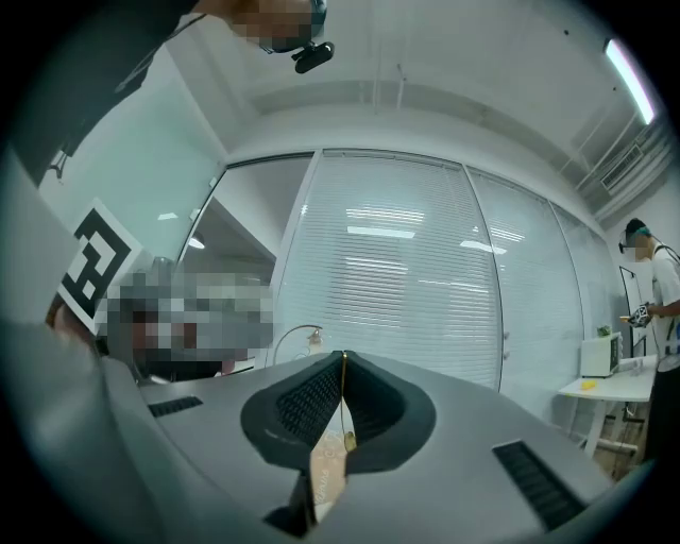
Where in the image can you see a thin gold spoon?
(342, 409)

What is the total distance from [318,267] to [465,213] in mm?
919

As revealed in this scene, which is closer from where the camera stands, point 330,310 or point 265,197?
point 330,310

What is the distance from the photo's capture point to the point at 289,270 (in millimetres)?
730

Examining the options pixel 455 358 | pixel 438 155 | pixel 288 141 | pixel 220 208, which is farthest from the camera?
pixel 220 208

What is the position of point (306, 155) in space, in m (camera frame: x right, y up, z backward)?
(-0.270, 0.879, -1.048)

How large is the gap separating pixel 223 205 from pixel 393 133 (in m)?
1.754

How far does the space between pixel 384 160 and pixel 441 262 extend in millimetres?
808

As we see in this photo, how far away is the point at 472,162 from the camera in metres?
0.941

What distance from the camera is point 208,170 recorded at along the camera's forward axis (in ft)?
3.154

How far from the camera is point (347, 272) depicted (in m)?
0.716

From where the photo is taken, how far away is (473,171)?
36.27 inches

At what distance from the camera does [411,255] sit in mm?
725

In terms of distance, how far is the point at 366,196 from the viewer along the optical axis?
0.865m

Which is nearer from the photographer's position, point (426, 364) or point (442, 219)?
point (426, 364)

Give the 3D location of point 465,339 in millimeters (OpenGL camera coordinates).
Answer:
(546, -300, -575)

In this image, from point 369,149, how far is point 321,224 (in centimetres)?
72.7

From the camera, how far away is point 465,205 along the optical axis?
81.5 centimetres
